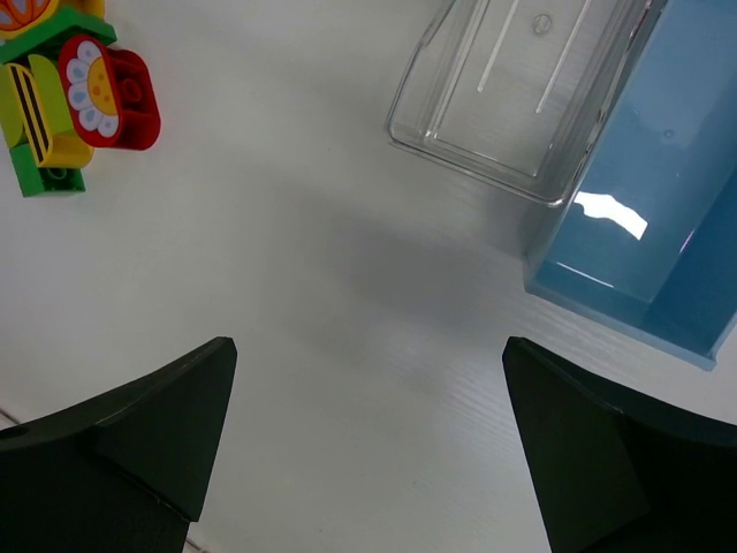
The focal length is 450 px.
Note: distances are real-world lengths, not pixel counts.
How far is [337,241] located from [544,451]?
185 mm

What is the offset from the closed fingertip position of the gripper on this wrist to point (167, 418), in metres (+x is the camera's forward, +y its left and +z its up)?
(-0.049, 0.044, -0.009)

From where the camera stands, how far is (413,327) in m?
0.273

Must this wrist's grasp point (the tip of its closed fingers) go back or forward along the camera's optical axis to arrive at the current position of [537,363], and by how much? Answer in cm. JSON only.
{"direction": "back", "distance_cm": 2.9}

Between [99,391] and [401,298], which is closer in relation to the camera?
[401,298]

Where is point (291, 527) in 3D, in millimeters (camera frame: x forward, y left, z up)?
(329, 62, -179)

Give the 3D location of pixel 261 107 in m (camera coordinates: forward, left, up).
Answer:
(0.271, 0.069, 0.105)

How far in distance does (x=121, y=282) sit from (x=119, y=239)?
32 mm

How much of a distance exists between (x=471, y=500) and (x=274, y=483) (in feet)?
0.458

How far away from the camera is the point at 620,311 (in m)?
0.193

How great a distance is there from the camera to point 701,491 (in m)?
0.061

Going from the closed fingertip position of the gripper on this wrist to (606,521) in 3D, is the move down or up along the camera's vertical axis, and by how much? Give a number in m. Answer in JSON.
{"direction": "down", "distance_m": 0.024}

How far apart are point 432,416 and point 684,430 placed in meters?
0.217

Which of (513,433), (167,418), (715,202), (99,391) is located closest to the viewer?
(167,418)

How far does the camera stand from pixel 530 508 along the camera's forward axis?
27.6cm

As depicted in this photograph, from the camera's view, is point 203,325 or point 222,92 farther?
point 203,325

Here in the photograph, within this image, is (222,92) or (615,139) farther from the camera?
(222,92)

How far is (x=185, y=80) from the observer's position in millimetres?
281

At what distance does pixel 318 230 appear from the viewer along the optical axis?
10.90 inches

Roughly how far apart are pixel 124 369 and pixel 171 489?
0.281 meters

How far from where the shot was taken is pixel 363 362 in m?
0.286

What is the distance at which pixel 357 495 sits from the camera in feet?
1.010

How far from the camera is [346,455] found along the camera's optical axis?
0.304 m

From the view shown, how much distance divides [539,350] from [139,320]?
11.71 inches

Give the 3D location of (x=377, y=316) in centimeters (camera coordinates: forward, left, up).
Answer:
(27.7, 0.0, -2.1)

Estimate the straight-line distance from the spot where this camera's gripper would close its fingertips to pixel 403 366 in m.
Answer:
0.136

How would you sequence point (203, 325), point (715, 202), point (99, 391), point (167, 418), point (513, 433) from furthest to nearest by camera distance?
point (99, 391) > point (203, 325) > point (513, 433) > point (715, 202) > point (167, 418)
